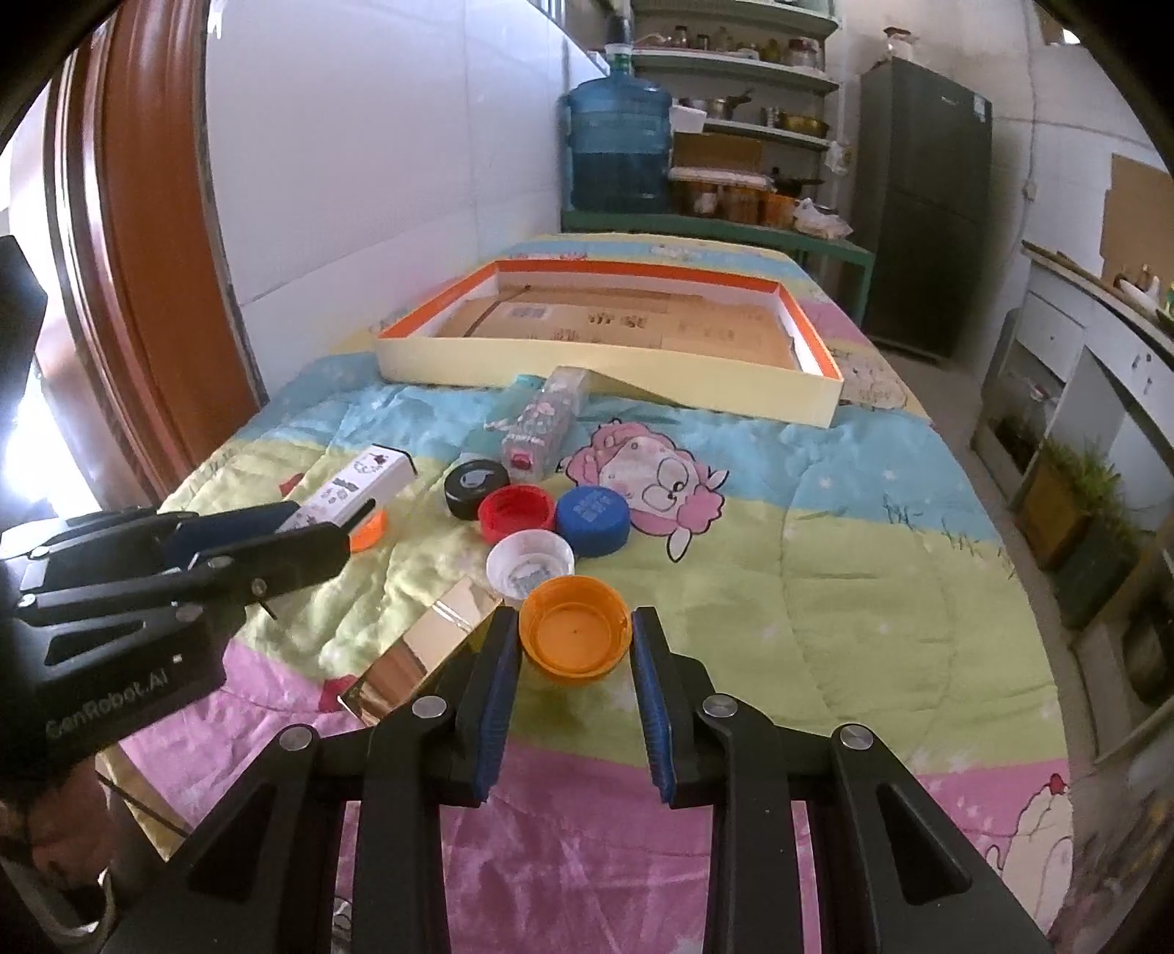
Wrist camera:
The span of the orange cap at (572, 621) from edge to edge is 3.0 cm.
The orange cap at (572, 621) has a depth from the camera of 12.2 cm.
